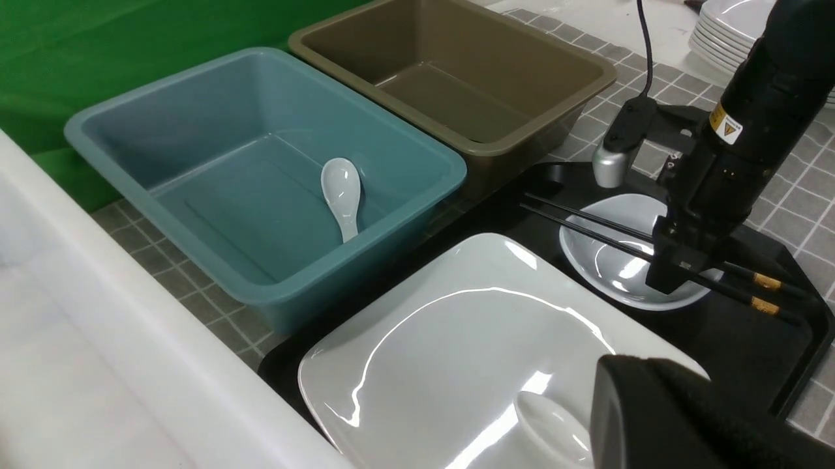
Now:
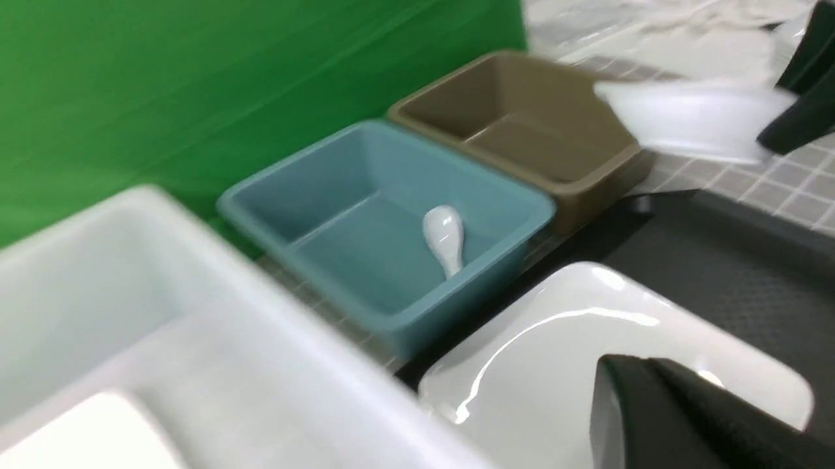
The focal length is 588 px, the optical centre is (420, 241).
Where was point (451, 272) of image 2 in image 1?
[348, 235]
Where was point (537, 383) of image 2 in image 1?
[432, 365]
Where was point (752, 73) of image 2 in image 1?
[672, 48]
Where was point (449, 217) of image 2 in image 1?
[346, 172]
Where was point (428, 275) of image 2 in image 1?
[320, 237]
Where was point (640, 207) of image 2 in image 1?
[553, 176]
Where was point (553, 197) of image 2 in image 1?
[466, 157]
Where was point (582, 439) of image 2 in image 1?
[477, 430]
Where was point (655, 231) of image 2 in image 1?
[567, 205]
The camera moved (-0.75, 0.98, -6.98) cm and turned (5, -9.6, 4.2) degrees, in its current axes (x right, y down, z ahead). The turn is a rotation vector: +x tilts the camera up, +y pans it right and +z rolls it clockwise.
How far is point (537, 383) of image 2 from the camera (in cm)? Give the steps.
Same point in image 1: (432, 365)
Lens distortion: small
Corrected for the turn = (432, 365) rotated by (-5, 9.6, -4.2) degrees = (545, 418)
Shift in y = 418 - 383 = 35 px
Pixels from centre = 418 - 241 = 177 px
Depth = (focal length × move down - pixels from centre × move ahead) / shift = (588 × 0.98 - 177 × (-6.98)) / 35 = (576.24 - (-1235.46)) / 35 = 1811.7 / 35 = 51.8 cm
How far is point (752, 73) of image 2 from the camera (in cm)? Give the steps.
Same point in image 1: (672, 48)
Lens distortion: small
Corrected for the turn = (672, 48) rotated by (-5, 9.6, -4.2) degrees = (775, 66)
Shift in x = 775 - 752 = 23 px
Pixels from centre = 775 - 420 = 355 px
Depth = (focal length × move right - pixels from centre × move ahead) / shift = (588 × (-0.75) - 355 × (-6.98)) / 23 = (-441 - (-2477.9)) / 23 = 2036.9 / 23 = 88.6 cm
